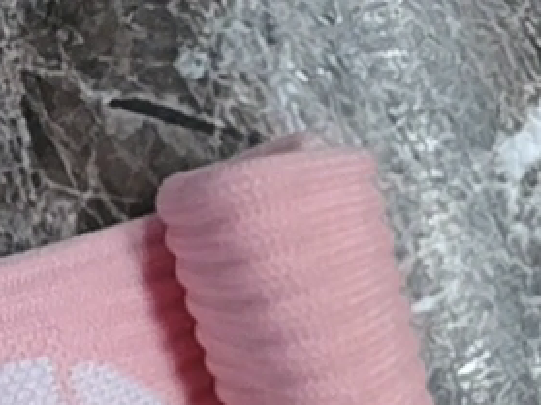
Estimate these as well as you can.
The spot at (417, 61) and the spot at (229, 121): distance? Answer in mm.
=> about 34 millimetres
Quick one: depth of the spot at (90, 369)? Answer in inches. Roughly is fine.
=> about 4 inches
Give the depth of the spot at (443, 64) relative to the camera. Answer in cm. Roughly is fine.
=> about 11 centimetres
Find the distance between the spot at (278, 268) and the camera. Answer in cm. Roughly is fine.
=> about 8 centimetres
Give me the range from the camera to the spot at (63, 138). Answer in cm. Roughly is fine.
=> about 10 centimetres
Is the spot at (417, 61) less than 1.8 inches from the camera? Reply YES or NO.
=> NO
